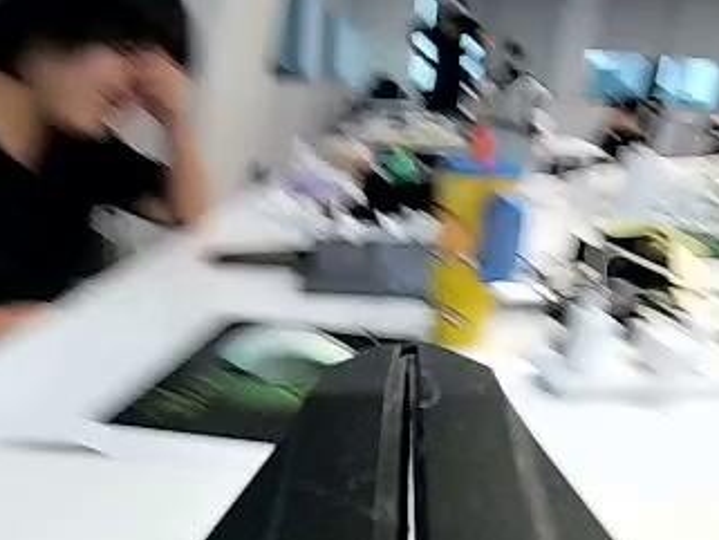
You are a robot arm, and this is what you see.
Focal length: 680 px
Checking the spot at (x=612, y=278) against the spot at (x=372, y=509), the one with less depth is the spot at (x=372, y=509).
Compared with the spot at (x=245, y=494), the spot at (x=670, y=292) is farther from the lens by 0.924 m.
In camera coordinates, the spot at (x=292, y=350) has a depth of 0.654 m.
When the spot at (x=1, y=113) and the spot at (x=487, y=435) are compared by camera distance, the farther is the spot at (x=1, y=113).
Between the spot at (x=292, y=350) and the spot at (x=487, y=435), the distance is 0.594 m.
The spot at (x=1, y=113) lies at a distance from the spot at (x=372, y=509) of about 0.960 m.
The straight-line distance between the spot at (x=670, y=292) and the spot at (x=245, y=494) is 1.041 m.
